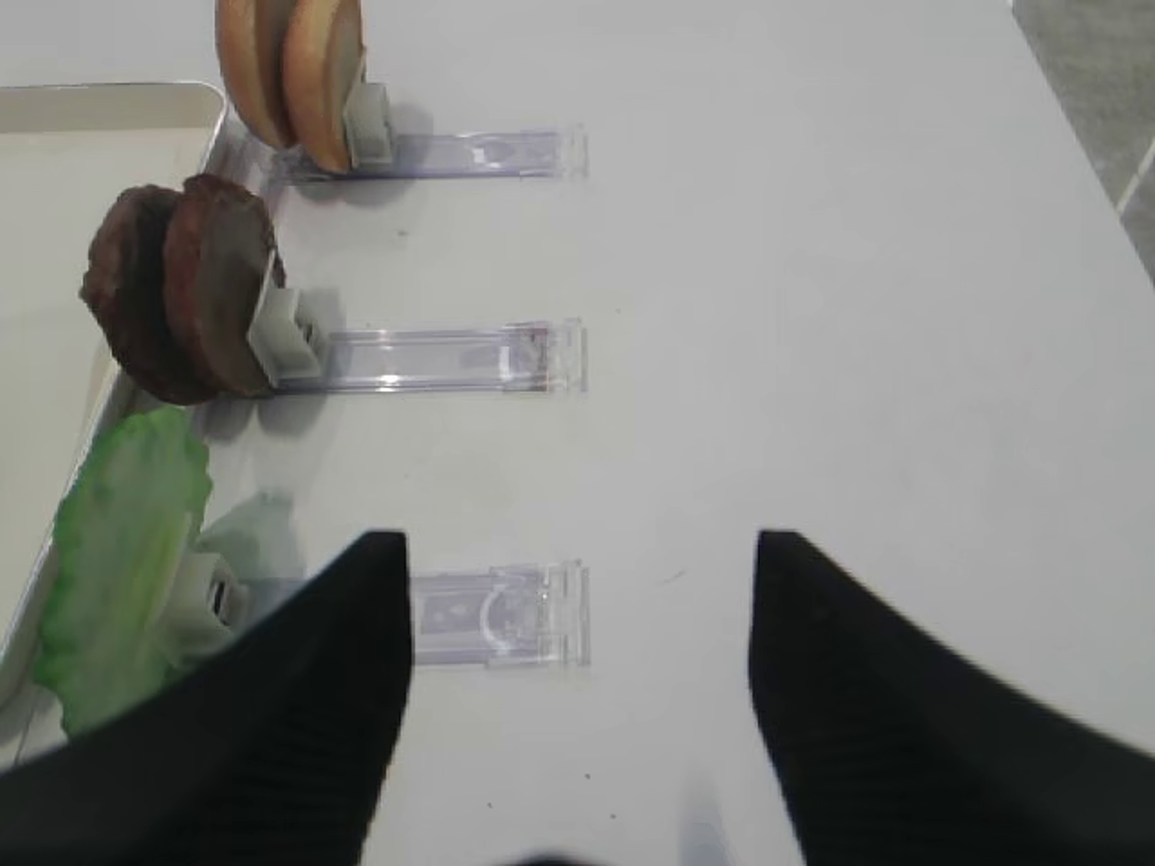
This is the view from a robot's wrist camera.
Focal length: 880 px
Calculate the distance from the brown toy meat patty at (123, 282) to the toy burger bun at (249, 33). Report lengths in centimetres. 14.9 centimetres
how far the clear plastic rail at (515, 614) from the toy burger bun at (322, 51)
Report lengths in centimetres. 27.4 centimetres
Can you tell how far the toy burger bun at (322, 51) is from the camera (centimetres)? 41.3 centimetres
